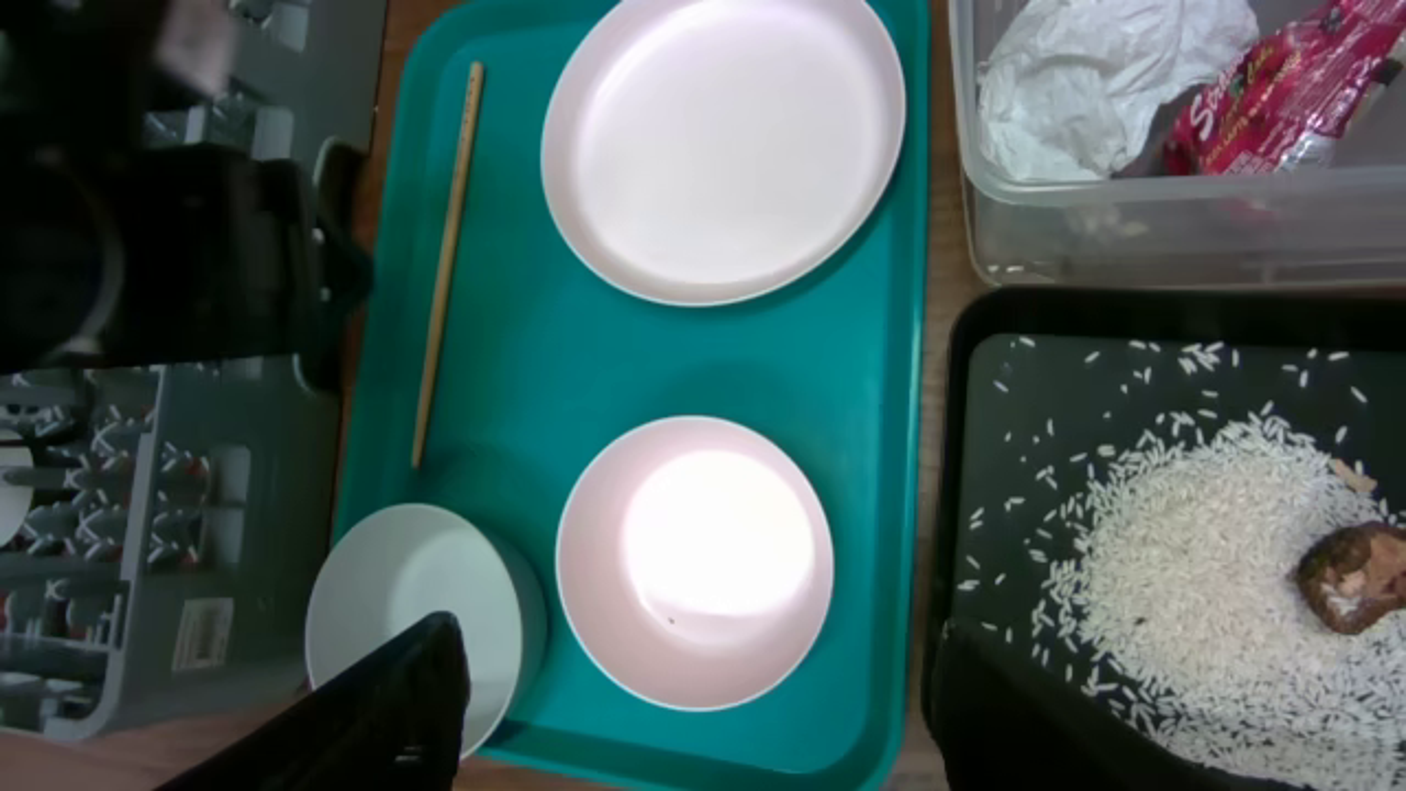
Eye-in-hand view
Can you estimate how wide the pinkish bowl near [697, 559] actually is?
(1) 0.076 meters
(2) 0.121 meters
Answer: 2
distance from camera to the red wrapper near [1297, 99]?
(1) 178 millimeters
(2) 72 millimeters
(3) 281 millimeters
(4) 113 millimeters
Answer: 3
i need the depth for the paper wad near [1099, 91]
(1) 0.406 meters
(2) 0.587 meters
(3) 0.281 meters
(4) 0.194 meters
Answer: 3
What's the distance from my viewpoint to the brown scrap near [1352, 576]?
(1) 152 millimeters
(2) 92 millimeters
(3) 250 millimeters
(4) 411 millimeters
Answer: 3
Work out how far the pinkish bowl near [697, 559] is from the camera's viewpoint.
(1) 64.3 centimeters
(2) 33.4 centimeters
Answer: 2
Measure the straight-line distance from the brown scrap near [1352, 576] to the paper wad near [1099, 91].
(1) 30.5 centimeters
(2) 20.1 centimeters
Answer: 2
